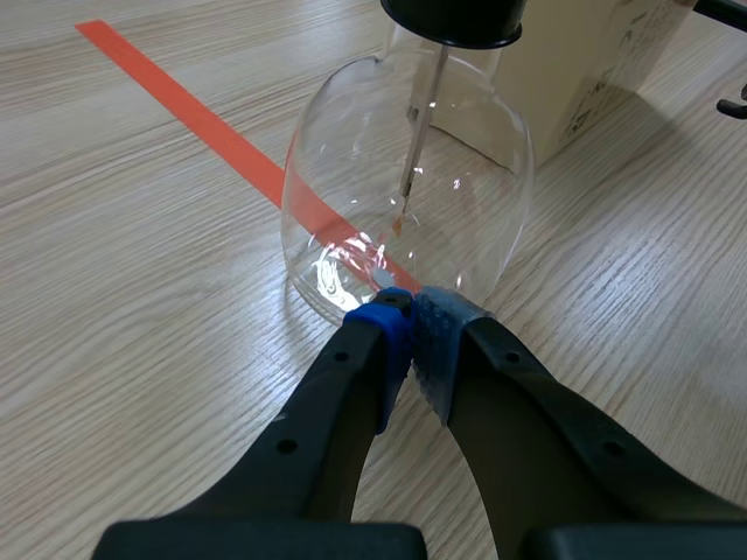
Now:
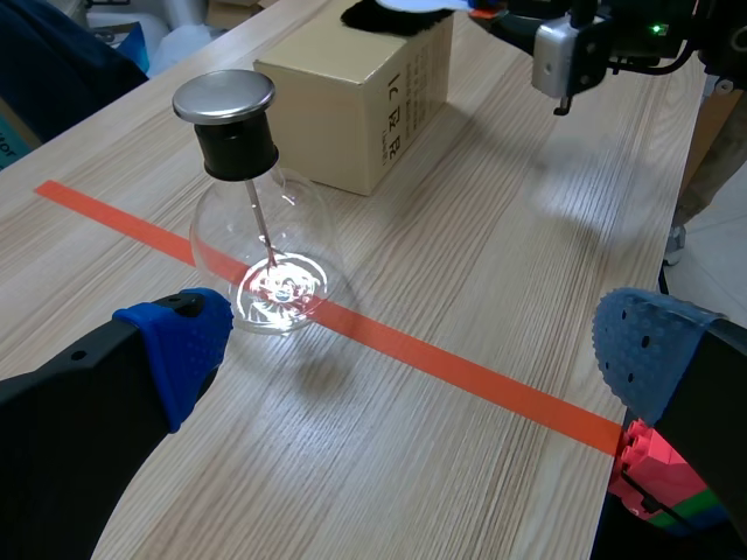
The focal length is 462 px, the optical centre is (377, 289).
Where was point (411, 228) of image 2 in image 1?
[583, 240]
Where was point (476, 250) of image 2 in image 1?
[678, 305]
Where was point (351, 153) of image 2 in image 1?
[536, 107]
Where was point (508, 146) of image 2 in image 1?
[721, 174]
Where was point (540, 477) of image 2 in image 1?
out of view
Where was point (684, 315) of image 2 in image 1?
on the gripper
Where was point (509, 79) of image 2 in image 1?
[720, 92]
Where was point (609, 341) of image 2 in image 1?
on the gripper
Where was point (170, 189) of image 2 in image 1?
[256, 81]
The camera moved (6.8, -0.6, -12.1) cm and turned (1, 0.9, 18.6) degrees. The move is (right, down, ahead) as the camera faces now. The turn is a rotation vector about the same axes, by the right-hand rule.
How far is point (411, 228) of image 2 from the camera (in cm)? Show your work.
Match in image 1: (583, 240)
Lens distortion: small
Without the rotation = (583, 240) rotated by (-1, -0.9, -18.6) degrees = (549, 187)
Disparity in x = 549 − 411 = 138 px
Pixels from centre = 549 − 377 = 172 px
Depth = (focal length × move right − pixels from centre × move ahead) / disparity = (462 × 6.8 − 172 × (-12.1)) / 138 = (3141.6 − (-2081.2)) / 138 = 5222.8 / 138 = 37.8 cm
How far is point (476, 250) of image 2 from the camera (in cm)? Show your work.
Match in image 1: (678, 305)
Lens distortion: small
Without the rotation = (678, 305) rotated by (-1, -0.9, -18.6) degrees = (658, 218)
Disparity in x = 658 − 476 = 182 px
Pixels from centre = 658 − 377 = 281 px
Depth = (focal length × move right − pixels from centre × move ahead) / disparity = (462 × 6.8 − 281 × (-12.1)) / 182 = (3141.6 − (-3400.1)) / 182 = 6541.7 / 182 = 35.9 cm
